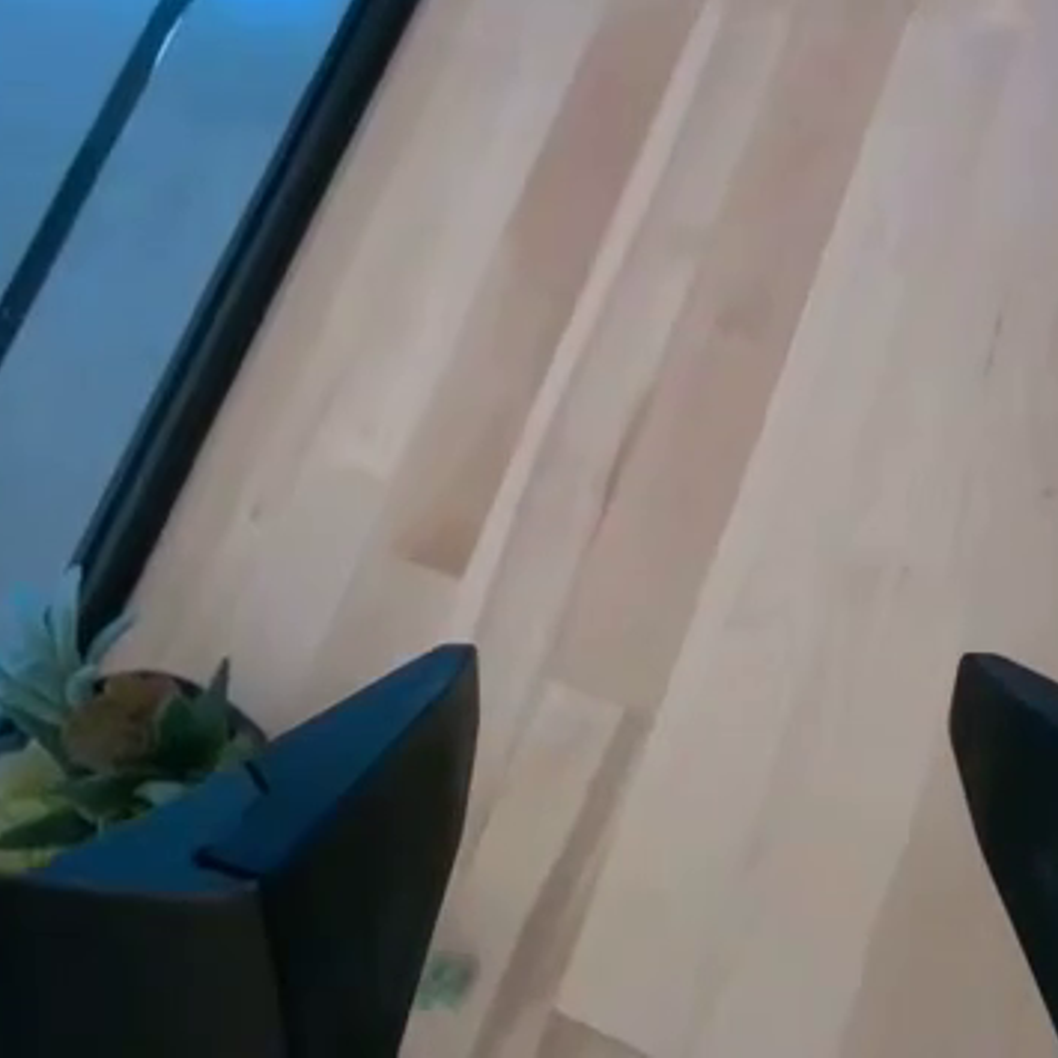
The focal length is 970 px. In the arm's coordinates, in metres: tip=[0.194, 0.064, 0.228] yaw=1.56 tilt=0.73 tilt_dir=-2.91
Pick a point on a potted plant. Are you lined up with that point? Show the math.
Potted plant: at (87, 728)
Going straight down, the gripper lands at: (809, 826)
Offset right in the image ≈ -0.209 m
Offset up in the image ≈ 0.025 m
Image right, in the arm's axes = (cos(yaw), sin(yaw)) = (cos(1.56), sin(1.56)) = (0.011, 1.000)
Image up, in the arm's axes = (-sin(yaw), cos(yaw)) = (-1.000, 0.011)
Move = offset right · image right + offset up · image up = -0.209 · (0.011, 1.000) + 0.025 · (-1.000, 0.011) = (-0.027, -0.209) m
Goal = tip + move = (0.194, 0.064) + (-0.027, -0.209) = (0.167, -0.145) m
Distance to move = √((-0.027)² + (-0.209)²) = 0.211 m
Lined up (within 0.02 m)? 0.211 ≥ 0.02, so no
